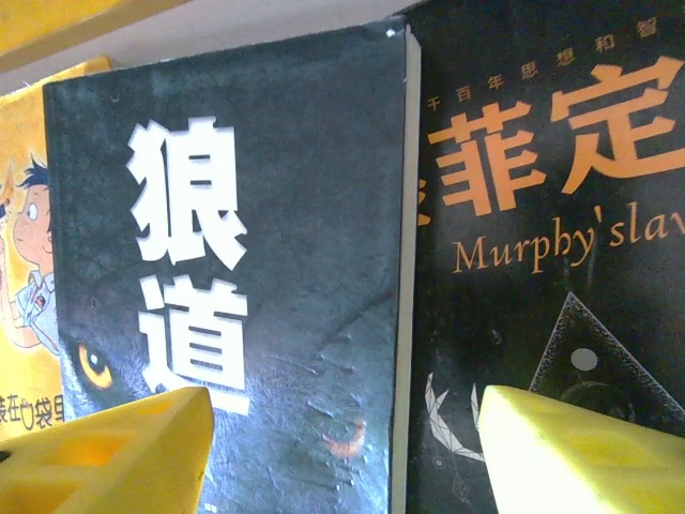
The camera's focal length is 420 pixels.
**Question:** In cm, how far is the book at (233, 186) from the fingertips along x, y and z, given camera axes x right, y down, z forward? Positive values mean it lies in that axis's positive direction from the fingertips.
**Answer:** -3.2, -5.4, 2.9

